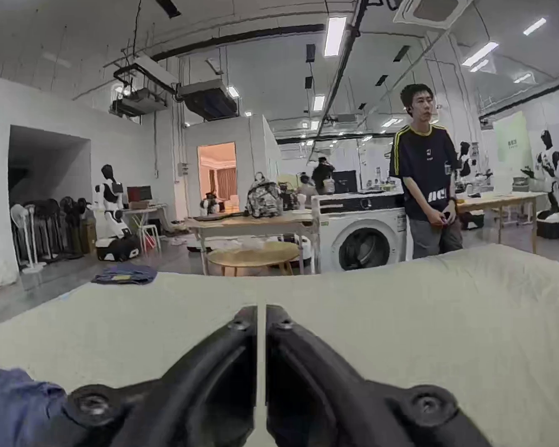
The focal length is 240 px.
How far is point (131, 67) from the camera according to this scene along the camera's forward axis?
3.21 m

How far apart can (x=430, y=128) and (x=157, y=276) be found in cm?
172.9

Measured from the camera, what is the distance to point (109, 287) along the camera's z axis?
0.75 m

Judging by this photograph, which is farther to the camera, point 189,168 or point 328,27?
point 189,168

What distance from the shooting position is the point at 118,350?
41.7 centimetres

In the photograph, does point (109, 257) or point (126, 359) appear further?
point (109, 257)

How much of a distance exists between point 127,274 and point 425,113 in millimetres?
1762

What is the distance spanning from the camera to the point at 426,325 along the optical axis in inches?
19.47

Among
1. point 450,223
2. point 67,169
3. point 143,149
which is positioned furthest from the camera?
point 143,149

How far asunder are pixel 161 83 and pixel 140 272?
522.2 centimetres

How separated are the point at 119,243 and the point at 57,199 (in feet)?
9.29

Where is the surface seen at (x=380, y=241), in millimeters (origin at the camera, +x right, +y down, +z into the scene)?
(668, 125, 1480)

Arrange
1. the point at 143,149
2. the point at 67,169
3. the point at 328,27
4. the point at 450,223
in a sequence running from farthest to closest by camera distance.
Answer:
the point at 143,149, the point at 67,169, the point at 328,27, the point at 450,223

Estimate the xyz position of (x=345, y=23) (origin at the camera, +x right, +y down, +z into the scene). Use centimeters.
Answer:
(109.2, -298.6, 265.8)

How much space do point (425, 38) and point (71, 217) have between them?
979.4cm

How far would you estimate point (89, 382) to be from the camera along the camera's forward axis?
293mm

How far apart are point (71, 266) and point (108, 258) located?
26.90 inches

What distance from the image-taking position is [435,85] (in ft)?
16.87

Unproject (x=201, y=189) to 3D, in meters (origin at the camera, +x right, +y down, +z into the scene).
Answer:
(-2.237, -0.959, 6.532)

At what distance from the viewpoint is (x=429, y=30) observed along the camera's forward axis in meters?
4.22

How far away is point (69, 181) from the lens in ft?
12.13

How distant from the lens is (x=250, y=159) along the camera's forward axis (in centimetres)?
622.7
